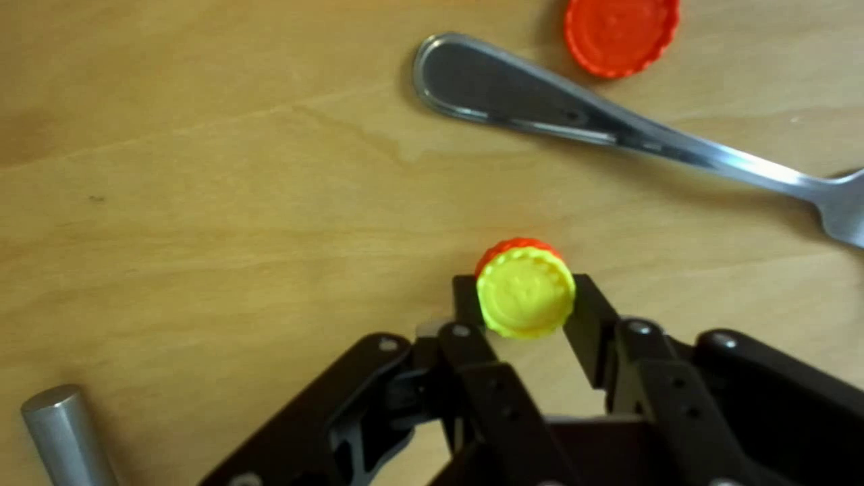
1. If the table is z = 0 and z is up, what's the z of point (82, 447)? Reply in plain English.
It's 1.5 centimetres up.
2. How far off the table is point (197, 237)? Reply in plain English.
Its height is 0.0 centimetres.
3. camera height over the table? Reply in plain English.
The camera is at 16.5 centimetres.
